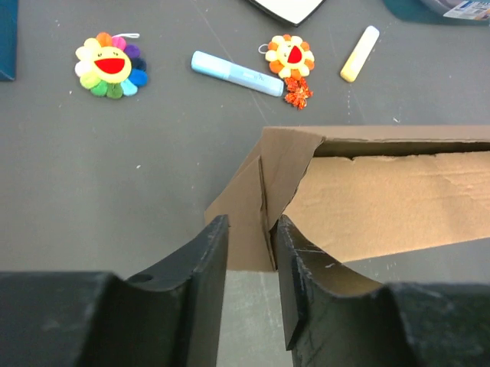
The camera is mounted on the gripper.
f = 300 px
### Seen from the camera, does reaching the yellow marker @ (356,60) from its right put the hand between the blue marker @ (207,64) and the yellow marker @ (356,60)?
no

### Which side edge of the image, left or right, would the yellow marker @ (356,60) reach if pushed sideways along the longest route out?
left

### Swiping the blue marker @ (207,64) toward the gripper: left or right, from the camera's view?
right

